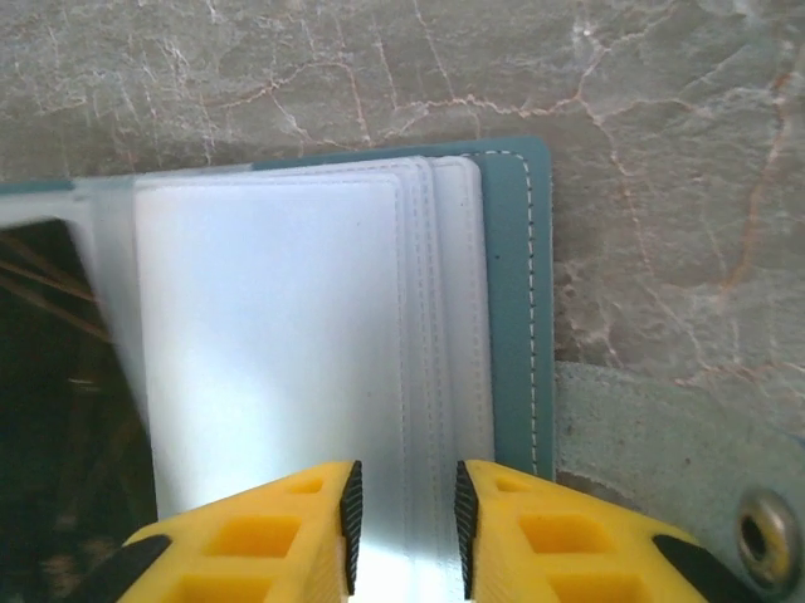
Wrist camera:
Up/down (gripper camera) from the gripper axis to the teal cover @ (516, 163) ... up
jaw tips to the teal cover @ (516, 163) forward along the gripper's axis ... 0.8 inches
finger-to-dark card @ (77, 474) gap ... 2.7 inches
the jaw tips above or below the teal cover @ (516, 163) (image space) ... below
